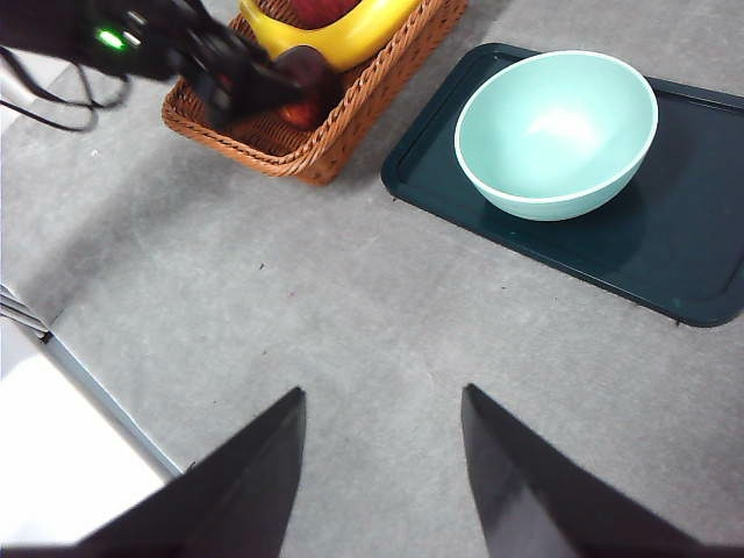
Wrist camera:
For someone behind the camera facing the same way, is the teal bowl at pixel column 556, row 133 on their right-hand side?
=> yes
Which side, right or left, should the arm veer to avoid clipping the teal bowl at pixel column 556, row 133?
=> left
